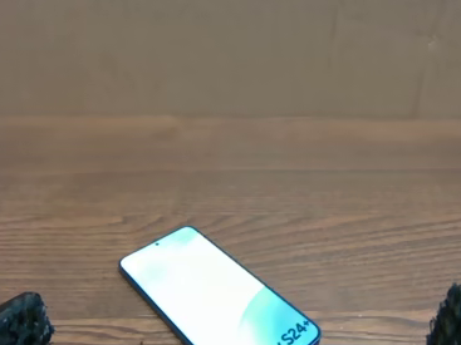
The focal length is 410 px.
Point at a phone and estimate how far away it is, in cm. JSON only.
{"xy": [243, 329], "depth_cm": 27.7}
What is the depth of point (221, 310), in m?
0.290
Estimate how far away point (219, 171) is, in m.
0.472
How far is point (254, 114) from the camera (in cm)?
61.1
